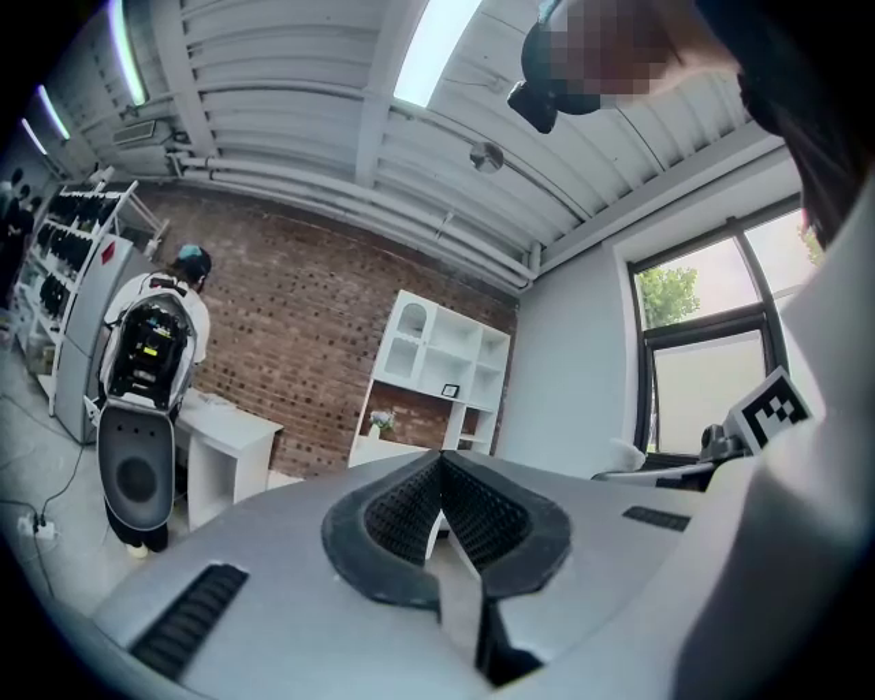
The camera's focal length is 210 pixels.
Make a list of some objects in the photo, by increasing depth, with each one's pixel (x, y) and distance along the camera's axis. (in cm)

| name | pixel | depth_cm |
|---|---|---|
| white desk | [367, 449] | 126.1 |
| white shelf cabinet | [427, 347] | 140.8 |

